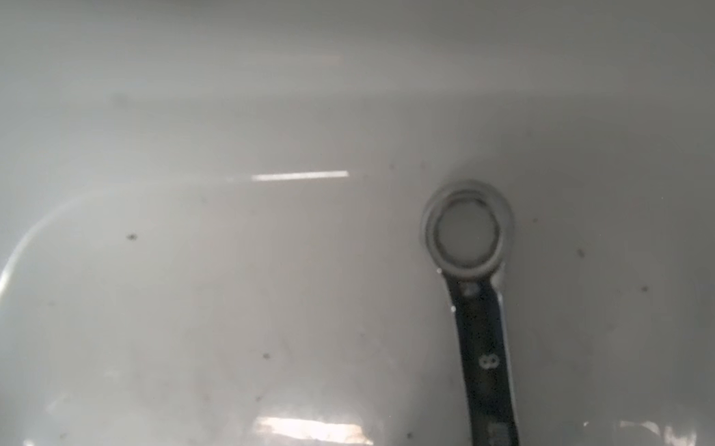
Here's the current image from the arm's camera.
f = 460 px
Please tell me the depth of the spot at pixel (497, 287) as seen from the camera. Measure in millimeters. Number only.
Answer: 75
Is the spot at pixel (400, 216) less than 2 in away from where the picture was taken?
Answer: Nope
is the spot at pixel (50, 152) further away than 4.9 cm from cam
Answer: Yep
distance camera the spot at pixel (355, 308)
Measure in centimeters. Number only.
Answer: 8.4
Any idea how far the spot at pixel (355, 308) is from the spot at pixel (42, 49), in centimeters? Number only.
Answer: 5.5
